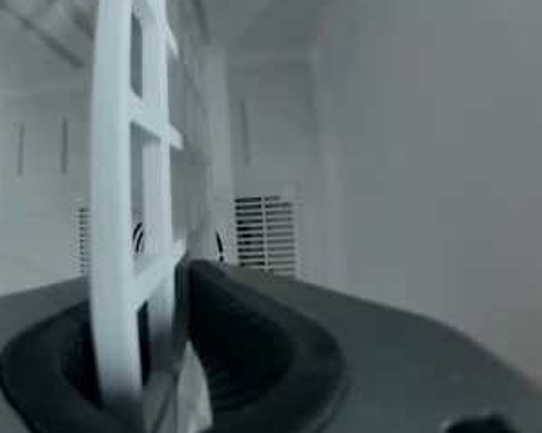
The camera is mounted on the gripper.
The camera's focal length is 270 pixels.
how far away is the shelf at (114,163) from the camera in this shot Roughly 4.7 cm from the viewpoint.
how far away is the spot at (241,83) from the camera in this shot Roughly 20.3 cm from the viewpoint.
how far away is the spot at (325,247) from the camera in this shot Roughly 23.8 cm from the viewpoint.
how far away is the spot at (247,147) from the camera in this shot Roughly 21.2 cm from the viewpoint.
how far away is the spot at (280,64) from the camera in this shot Roughly 20.5 cm from the viewpoint.
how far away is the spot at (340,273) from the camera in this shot Roughly 24.1 cm from the viewpoint.
